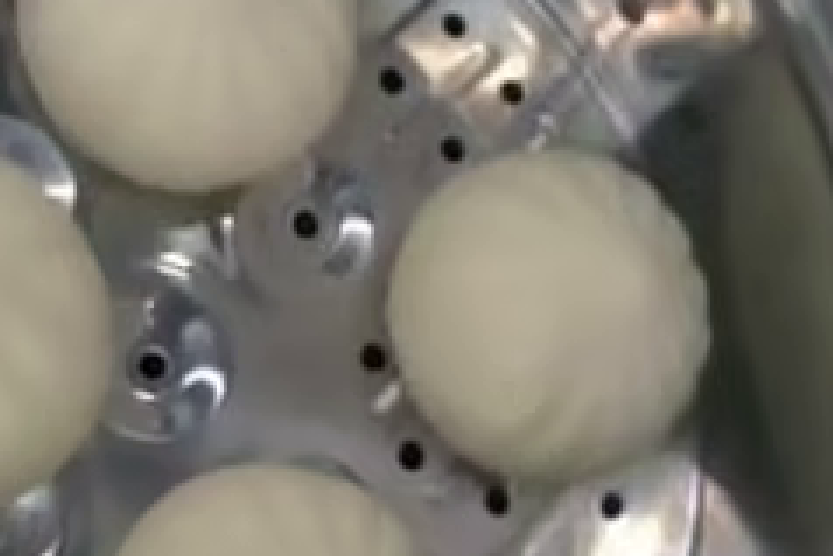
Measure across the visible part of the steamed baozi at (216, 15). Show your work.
Physical span: about 7.2 cm
Endpoints: (15, 15), (358, 15)
Span in pixels = 358 - 15 = 343 px
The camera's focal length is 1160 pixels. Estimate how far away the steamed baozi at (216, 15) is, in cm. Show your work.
Distance from the camera = focal length * physical span / span in pixels = 1160 * 7.2 / 343 = 24.3 cm
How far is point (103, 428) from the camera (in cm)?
25.4
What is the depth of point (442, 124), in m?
0.28
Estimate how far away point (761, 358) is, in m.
0.26
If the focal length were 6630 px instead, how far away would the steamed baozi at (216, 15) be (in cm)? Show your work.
Distance from the camera = focal length * physical span / span in pixels = 6630 * 7.2 / 343 = 139.2 cm
